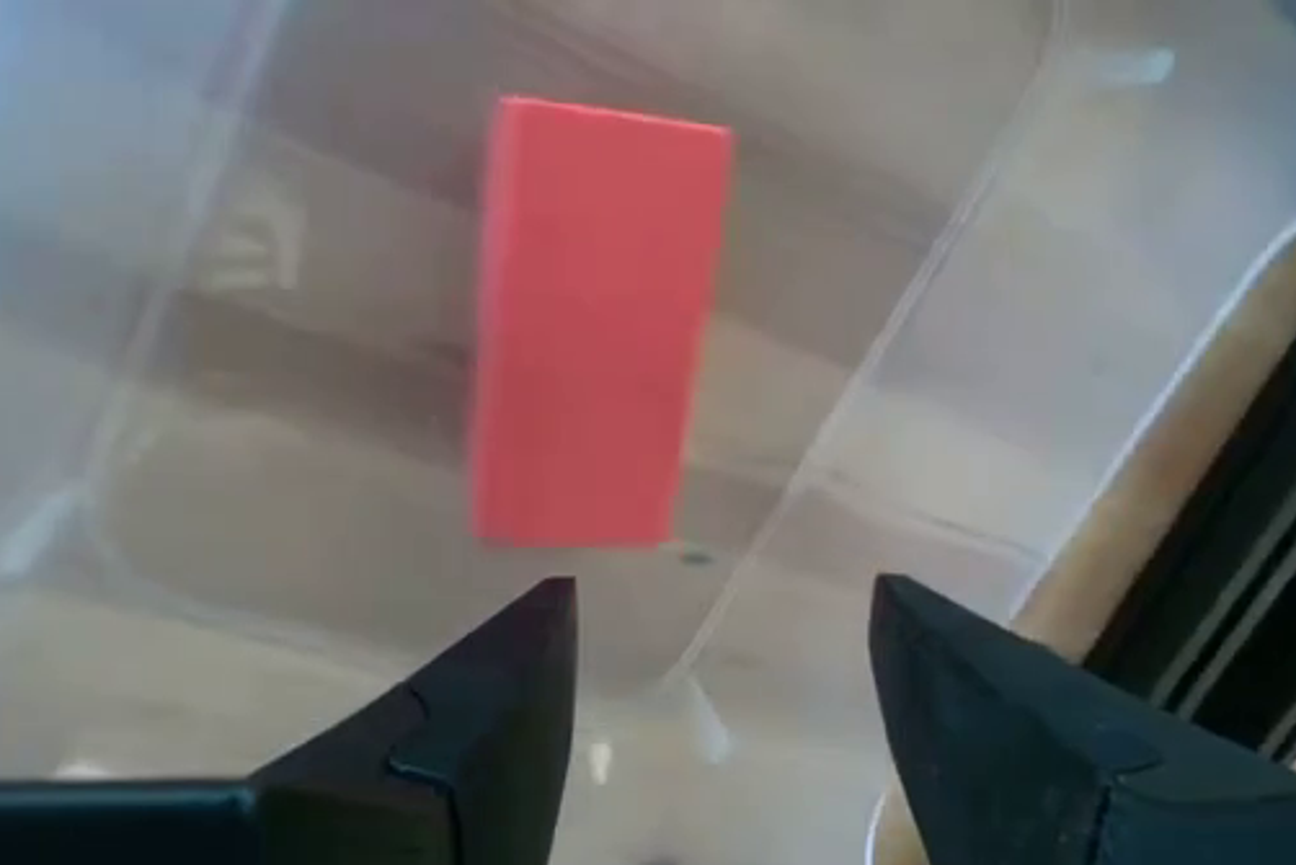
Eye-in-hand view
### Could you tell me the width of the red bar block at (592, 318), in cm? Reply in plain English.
Measured across, the red bar block at (592, 318) comes to 3.1 cm.

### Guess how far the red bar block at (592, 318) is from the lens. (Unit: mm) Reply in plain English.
Looking through the camera, the red bar block at (592, 318) is about 113 mm away.

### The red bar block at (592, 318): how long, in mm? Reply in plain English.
End to end, the red bar block at (592, 318) spans about 60 mm.

